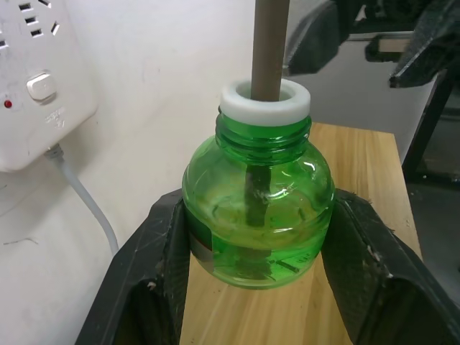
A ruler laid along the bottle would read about 2 inches.
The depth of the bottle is 3 inches.
